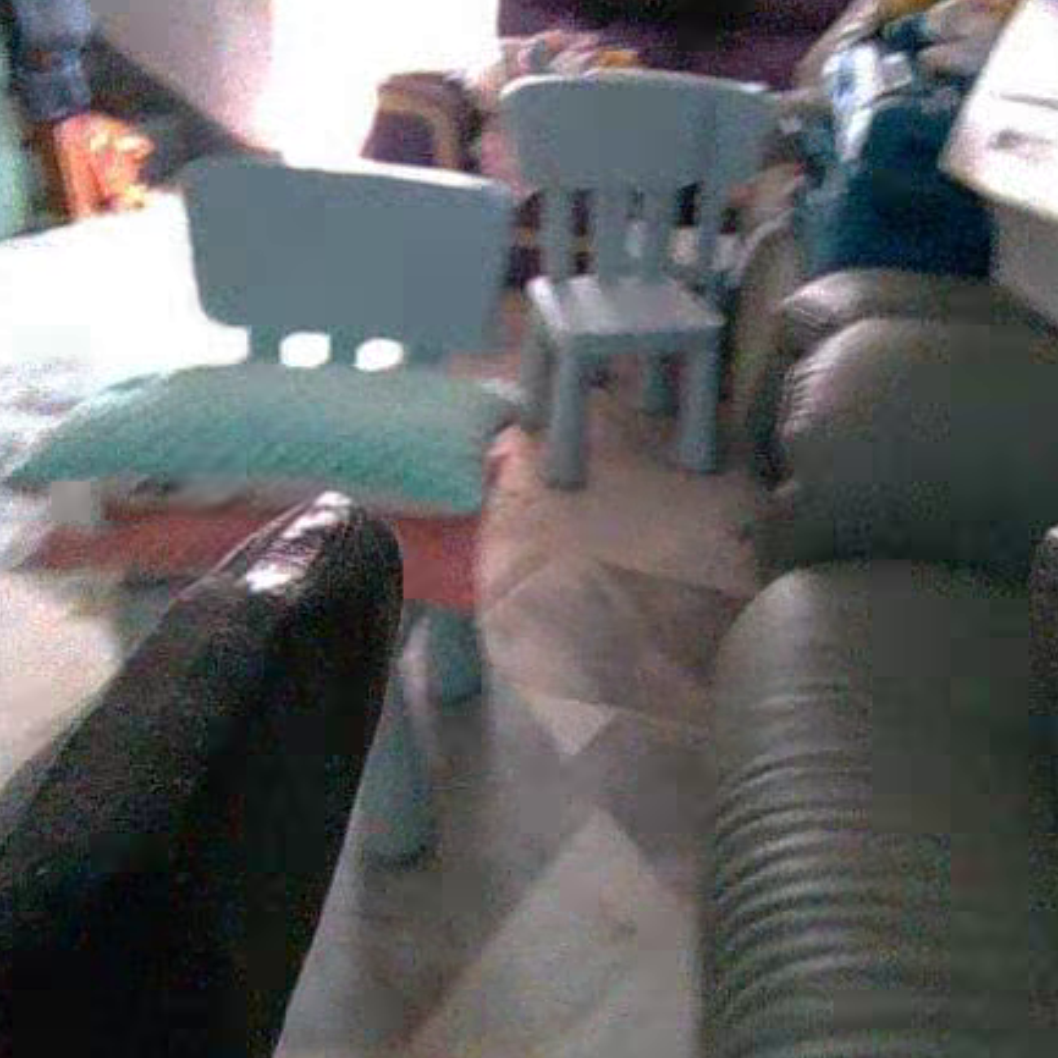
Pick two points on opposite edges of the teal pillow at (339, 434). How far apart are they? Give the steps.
Real span ≈ 40.2 cm
Opposite edges: (68, 419), (490, 443)
Span in pixels = √((490 − 68)² + (443 − 419)²) = 423 px
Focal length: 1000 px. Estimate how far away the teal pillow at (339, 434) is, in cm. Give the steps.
Distance from the camera = focal length × real span ÷ span in pixels = 1000 × 40.2 ÷ 423 = 95.0 cm
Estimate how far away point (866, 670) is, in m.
0.69
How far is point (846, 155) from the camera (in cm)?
120.2
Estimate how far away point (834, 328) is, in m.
0.98
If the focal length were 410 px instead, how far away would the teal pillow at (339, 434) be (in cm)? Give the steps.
Distance from the camera = focal length × real span ÷ span in pixels = 410 × 40.2 ÷ 423 = 39.0 cm
